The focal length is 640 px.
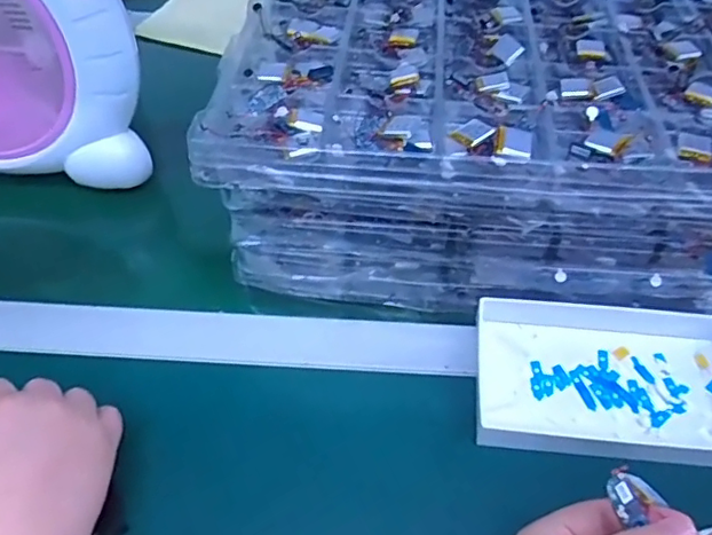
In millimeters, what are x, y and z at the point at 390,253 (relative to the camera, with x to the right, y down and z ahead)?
(25, -10, 454)

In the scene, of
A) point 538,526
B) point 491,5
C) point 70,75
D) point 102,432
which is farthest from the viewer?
point 491,5

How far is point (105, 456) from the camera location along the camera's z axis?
0.373 m

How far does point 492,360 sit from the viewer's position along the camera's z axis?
44.1cm

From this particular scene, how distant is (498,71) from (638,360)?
0.228 metres

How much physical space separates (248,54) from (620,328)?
33.6 cm

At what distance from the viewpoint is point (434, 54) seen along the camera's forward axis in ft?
1.552

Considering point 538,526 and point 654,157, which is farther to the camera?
point 654,157

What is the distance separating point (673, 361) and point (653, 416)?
4.8 centimetres

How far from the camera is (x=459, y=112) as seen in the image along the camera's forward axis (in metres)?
0.426

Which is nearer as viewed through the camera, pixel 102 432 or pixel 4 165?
pixel 102 432

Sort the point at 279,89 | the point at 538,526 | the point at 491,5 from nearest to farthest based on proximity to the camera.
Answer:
the point at 538,526
the point at 279,89
the point at 491,5

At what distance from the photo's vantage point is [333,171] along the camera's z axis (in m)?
0.397

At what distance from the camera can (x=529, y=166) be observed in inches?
15.33

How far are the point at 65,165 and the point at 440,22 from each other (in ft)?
1.109

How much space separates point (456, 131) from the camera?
0.410 meters

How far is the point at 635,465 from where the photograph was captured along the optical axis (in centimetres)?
40.3

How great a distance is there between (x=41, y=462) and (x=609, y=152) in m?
0.363

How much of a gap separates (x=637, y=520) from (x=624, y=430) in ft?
0.434

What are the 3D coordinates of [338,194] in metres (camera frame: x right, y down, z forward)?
(-0.011, -0.048, 0.412)

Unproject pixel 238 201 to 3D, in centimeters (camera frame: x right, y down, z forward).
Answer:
(-7.9, -4.6, 43.6)

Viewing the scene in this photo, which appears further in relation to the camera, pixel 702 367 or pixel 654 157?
pixel 702 367

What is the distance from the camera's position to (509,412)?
423 millimetres
